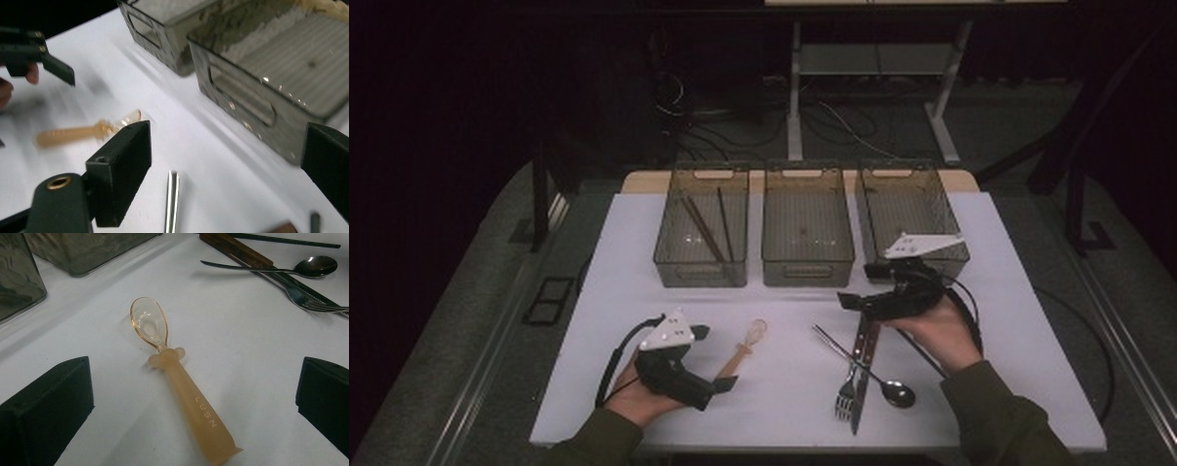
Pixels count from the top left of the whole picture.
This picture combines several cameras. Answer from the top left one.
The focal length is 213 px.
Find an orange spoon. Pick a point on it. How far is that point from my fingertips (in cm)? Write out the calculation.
Where the fingertips would meet: at (221, 130), depth ≈ 11.2 cm
Orange spoon: at (81, 133), depth ≈ 24.3 cm
Ahead = object depth − fingertip depth = 24.3 − 11.2 = 13.1 cm
Right of the fingertips ≈ -15.1 cm
Down from the fingertips ≈ 1.2 cm
Total distance = √(ahead² + right² + down²) = √(13.1² + (-15.1)² + 1.2²) = 20.0 cm
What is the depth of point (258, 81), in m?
0.159
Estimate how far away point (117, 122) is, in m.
0.258
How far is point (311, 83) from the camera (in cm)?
25.0
